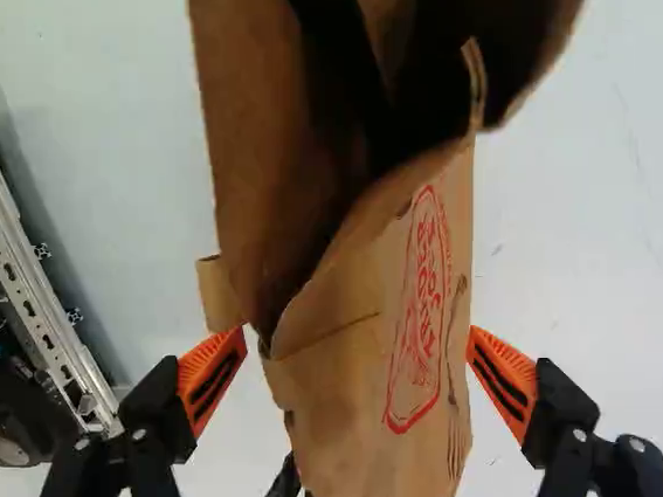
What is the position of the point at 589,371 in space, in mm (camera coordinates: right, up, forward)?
(407, -193, 389)

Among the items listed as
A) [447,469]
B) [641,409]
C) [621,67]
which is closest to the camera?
[447,469]

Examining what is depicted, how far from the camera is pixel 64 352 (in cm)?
39.7

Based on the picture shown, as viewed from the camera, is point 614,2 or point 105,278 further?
point 105,278

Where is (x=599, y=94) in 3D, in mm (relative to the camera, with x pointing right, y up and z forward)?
(300, 174, 297)

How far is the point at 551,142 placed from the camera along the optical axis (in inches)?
12.43

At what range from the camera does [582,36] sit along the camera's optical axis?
28.5 centimetres

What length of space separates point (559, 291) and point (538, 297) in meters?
0.029

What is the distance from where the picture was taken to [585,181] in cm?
32.2

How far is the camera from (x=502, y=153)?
0.326m

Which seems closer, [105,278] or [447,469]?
[447,469]

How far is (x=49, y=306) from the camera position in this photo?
385mm

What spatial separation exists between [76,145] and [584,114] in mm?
610

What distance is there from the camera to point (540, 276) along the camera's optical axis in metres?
0.360

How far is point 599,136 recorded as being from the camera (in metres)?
0.308

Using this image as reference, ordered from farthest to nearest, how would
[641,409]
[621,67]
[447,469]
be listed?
1. [641,409]
2. [621,67]
3. [447,469]

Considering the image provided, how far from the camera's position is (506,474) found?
46.8 centimetres

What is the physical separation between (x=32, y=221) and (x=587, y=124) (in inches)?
28.68

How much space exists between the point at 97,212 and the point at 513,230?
55.3cm

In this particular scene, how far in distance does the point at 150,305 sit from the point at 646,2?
2.348 ft

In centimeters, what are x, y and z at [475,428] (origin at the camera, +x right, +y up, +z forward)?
(25.1, -31.5, 44.5)

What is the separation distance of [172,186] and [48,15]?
0.221m
